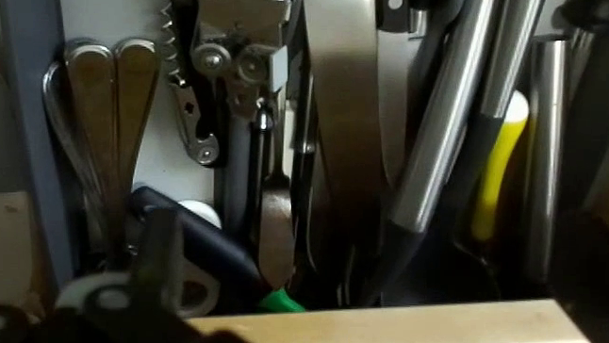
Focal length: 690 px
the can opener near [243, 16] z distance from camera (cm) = 34
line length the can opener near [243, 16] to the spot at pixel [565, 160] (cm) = 24
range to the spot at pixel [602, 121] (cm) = 43
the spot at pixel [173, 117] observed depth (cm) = 39
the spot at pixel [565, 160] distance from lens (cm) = 46
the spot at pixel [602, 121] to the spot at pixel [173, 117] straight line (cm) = 25
